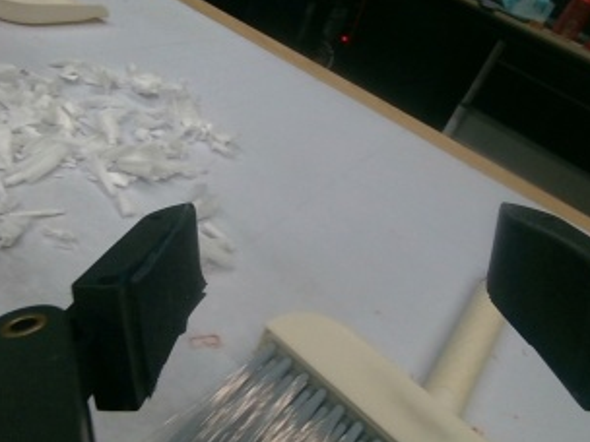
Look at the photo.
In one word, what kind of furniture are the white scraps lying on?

Table

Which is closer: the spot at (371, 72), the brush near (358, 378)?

the brush near (358, 378)

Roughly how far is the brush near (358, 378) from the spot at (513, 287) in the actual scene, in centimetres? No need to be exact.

11 cm

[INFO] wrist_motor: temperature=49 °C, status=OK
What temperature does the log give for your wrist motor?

The log gives my wrist motor temperature as 49 °C.

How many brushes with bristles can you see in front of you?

Just one

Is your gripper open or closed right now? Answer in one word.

Open

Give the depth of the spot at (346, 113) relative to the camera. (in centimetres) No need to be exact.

45 cm

